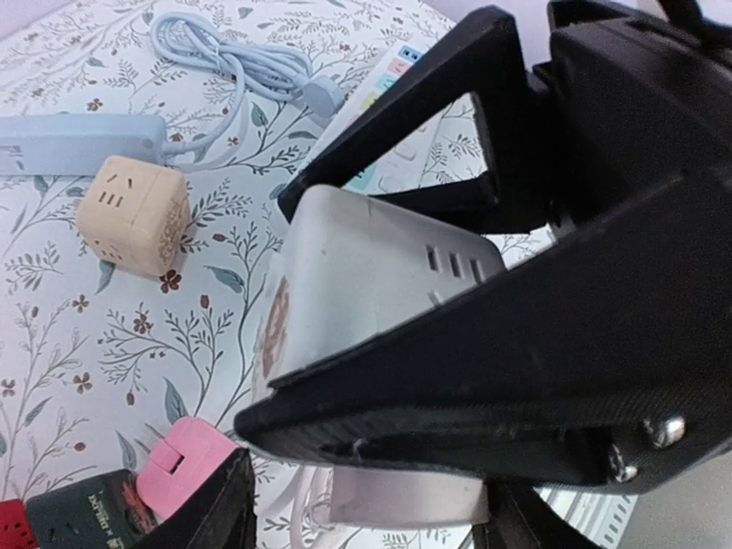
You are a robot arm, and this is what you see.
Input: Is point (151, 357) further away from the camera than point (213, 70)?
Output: no
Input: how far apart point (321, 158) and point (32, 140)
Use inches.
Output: 10.7 inches
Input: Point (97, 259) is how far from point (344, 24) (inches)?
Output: 15.4 inches
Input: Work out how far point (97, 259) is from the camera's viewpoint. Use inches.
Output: 9.3 inches
